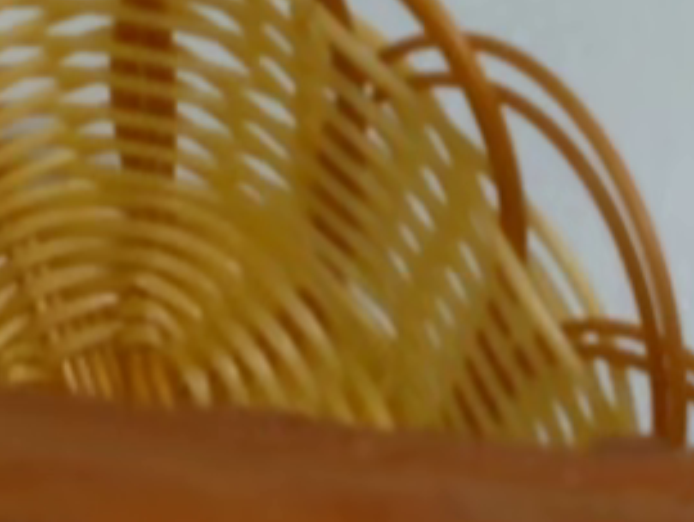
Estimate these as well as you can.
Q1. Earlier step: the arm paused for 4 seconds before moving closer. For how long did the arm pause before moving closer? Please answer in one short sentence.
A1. The arm paused for 4 seconds.

Q2. Quick one: depth of the spot at (80,165) (centimetres)?
A2. 20.1 centimeters

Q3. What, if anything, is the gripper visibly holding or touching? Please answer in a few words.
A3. No gripper is visible.

Q4. How much distance separates the camera from the point at (636,50) (centimetres)?
A4. 24.8 centimeters

Q5. Distance between the point at (605,16) and the spot at (80,165) please
[centimetres]
A5. 9.2 centimeters

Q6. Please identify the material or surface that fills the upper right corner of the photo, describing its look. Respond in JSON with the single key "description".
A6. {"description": "plain pale grey surface"}

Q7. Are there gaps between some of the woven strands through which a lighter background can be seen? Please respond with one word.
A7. Yes

Q8. distance from the point at (654,153) to the point at (140,163) (centimetres)?
A8. 8.4 centimeters

